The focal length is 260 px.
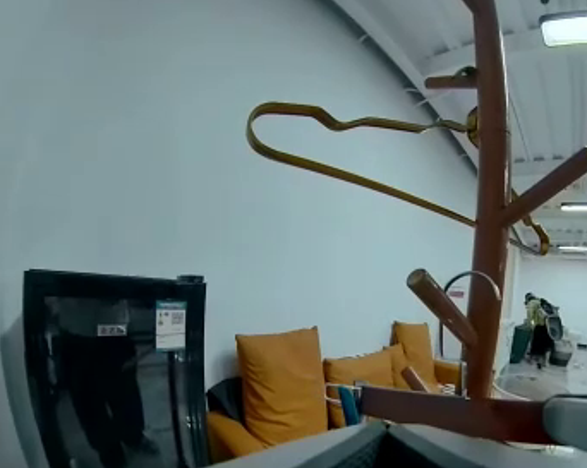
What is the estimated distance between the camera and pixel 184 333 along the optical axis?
57.7 cm

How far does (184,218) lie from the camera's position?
38.96 inches

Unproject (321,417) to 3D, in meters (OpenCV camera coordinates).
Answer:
(0.082, 0.801, 0.965)

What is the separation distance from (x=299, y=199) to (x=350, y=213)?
0.355 metres

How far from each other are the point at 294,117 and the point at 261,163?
1.044ft

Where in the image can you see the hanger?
(373, 177)

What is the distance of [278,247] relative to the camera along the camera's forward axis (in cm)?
119.7

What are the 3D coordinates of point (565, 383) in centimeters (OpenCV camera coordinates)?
(355.8, 187.4, 180.9)

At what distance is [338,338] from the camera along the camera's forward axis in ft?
4.378

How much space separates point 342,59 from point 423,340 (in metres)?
2.006

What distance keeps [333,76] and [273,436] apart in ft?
6.006

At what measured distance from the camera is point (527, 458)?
35 mm

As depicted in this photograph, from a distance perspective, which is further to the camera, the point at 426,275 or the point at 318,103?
the point at 318,103

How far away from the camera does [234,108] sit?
1.134 m

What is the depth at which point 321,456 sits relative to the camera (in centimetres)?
6.3

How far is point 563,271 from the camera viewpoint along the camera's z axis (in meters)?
3.526

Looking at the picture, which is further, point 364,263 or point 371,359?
point 364,263

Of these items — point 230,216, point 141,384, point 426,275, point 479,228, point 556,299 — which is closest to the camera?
point 426,275
